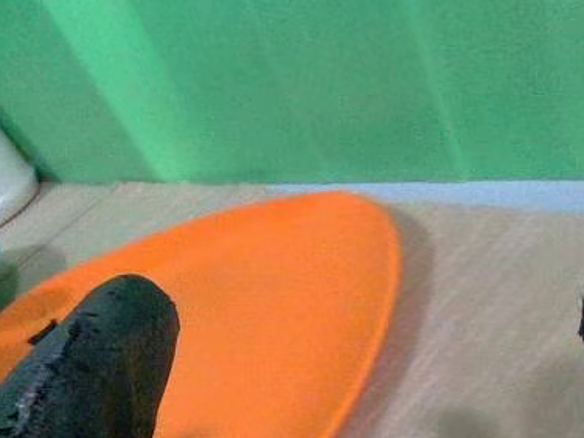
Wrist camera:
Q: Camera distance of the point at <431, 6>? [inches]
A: 9.3 inches
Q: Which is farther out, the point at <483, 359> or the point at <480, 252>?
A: the point at <480, 252>
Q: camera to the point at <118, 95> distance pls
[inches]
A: 16.6 inches
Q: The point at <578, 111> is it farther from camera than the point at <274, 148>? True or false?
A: false
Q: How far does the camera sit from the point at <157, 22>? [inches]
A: 13.7 inches
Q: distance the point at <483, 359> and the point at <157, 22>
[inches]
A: 10.0 inches
